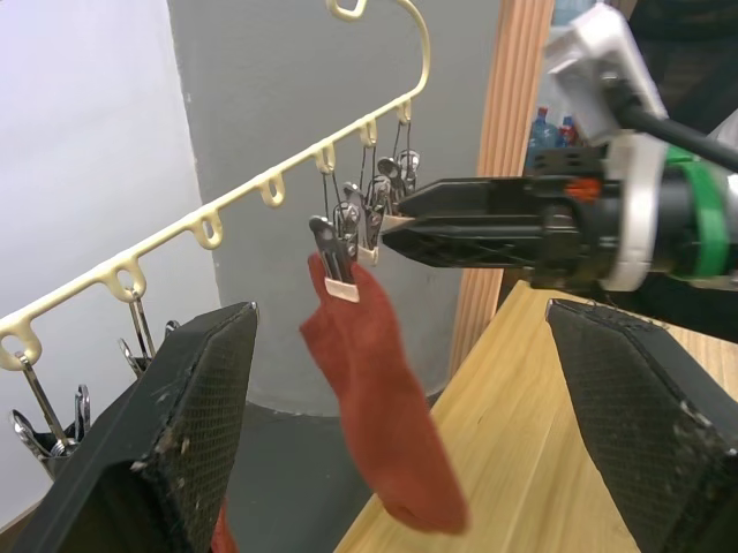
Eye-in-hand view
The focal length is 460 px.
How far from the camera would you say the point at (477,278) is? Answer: Estimated at 55.0 cm.
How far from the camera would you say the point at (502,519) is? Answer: Estimated at 35.0 cm.
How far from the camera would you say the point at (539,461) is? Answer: Estimated at 39.5 cm.
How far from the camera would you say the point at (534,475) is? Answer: Estimated at 38.4 cm.
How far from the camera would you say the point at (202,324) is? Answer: Estimated at 8.5 cm.
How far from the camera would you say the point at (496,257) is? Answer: Estimated at 18.6 cm.
